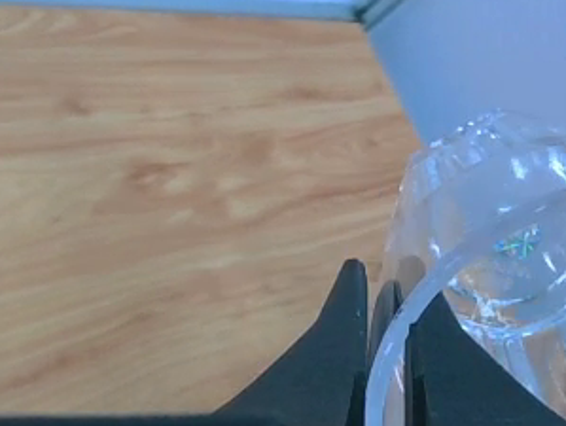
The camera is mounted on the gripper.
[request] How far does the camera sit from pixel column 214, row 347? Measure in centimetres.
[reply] 53.9
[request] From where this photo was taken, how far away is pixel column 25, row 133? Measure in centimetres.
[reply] 52.6
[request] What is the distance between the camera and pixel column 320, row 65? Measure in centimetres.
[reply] 77.1
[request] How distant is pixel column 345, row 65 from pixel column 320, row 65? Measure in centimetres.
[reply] 4.0
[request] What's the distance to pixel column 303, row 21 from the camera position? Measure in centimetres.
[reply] 78.8
